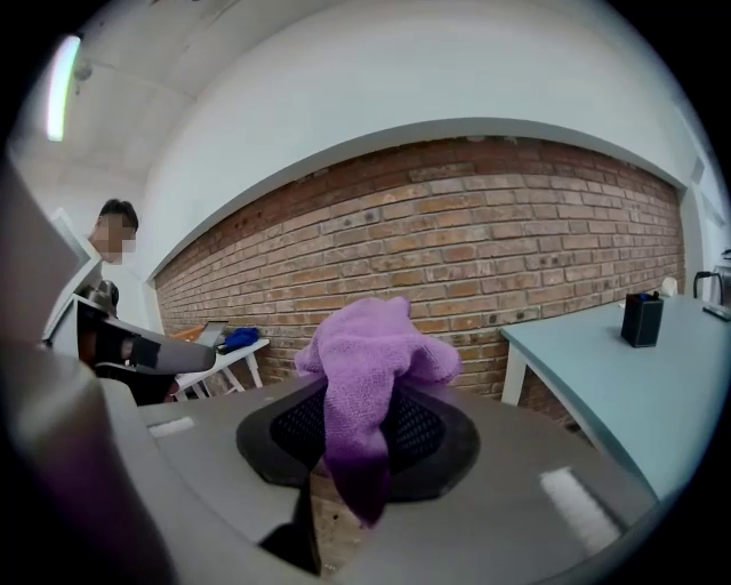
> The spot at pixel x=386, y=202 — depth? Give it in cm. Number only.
55.4
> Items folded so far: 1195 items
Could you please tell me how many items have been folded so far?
So far, 1195 items have been folded.
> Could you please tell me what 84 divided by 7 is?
It is 12
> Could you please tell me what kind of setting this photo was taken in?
Indoors, a room with tables
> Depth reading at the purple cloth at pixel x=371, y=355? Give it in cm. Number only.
7.7
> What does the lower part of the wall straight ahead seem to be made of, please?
Brick
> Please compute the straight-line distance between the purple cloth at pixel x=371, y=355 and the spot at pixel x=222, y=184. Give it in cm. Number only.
95.9
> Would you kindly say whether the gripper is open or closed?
Closed on an item
